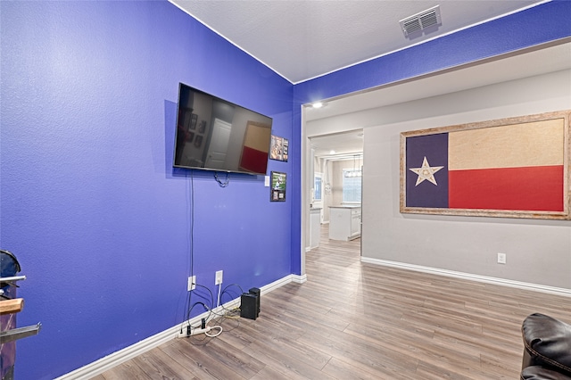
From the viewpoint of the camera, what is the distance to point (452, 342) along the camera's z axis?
6.62ft

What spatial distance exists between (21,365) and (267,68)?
3.19m

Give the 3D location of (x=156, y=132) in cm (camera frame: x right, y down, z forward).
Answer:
(-100, -45, 192)

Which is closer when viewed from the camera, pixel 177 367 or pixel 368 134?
pixel 177 367

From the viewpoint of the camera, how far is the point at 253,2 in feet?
6.58

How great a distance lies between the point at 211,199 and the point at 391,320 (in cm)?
208

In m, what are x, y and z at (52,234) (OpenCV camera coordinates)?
(-1.37, 0.26, 1.45)

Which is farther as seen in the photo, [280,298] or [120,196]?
[280,298]

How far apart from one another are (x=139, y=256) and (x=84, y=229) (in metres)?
0.41

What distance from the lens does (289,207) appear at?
11.1ft

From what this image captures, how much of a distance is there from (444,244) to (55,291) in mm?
4375

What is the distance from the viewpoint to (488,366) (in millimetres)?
1732

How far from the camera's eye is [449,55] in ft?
7.67

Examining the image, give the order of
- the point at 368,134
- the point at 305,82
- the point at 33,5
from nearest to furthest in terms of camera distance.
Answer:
1. the point at 33,5
2. the point at 305,82
3. the point at 368,134

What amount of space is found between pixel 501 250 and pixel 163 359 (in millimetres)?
4102

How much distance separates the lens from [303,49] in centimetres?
263

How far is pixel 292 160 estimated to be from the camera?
3.41 m

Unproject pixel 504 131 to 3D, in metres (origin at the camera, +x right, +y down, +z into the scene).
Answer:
(2.93, -0.78, 3.29)

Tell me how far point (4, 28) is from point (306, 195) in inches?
120

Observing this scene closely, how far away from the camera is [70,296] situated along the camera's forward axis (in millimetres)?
1514

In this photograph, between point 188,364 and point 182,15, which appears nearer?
point 188,364

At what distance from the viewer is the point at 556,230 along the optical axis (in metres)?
3.01

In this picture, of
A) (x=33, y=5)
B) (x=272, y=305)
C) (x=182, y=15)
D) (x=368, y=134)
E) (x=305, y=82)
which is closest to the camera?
(x=33, y=5)
